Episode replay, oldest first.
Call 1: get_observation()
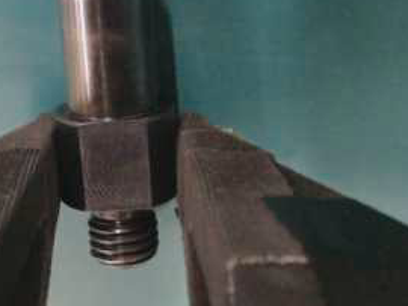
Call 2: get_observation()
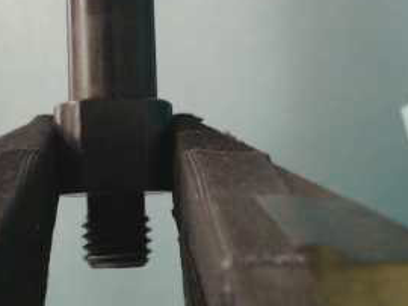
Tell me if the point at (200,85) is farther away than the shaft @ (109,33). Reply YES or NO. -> YES
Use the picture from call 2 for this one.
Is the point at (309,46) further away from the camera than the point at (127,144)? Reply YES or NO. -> YES
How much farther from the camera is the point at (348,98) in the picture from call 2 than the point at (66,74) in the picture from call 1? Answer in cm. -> 6.5 cm
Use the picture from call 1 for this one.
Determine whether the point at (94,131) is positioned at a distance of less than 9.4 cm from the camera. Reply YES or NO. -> NO
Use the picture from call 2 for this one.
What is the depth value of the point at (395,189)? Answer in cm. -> 21.9 cm
